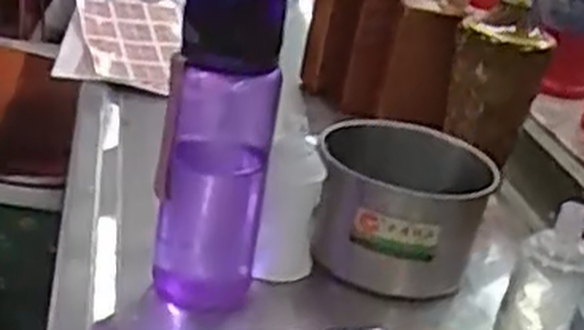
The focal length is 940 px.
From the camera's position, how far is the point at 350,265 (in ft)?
2.32

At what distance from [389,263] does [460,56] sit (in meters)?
0.29

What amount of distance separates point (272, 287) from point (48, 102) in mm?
549

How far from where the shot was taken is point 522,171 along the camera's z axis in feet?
3.14

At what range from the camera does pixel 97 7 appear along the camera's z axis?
45.25 inches

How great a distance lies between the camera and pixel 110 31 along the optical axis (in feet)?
3.65

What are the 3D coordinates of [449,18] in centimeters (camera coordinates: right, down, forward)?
(16.4, -15.3, 97.8)

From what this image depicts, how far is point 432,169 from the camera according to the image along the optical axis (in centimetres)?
76.8

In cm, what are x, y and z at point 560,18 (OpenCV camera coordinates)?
(13.9, -7.5, 48.2)

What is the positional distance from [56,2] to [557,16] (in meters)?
2.43

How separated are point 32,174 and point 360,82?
62.1 cm

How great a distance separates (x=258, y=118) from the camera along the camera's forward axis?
0.66 m

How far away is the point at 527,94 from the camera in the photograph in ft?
3.00

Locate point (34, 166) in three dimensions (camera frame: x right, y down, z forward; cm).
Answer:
(-39.1, 0.2, 142.9)

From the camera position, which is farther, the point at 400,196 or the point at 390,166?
the point at 390,166

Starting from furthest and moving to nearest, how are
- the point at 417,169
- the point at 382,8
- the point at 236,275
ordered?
the point at 382,8 → the point at 417,169 → the point at 236,275

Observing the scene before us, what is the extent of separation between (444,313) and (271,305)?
139 millimetres

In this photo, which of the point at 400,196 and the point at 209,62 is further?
the point at 400,196

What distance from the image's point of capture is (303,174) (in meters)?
0.69

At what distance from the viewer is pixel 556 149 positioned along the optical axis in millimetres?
952

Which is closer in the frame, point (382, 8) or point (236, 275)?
point (236, 275)

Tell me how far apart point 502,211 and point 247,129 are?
1.063 feet

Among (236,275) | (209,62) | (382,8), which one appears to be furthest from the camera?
(382,8)
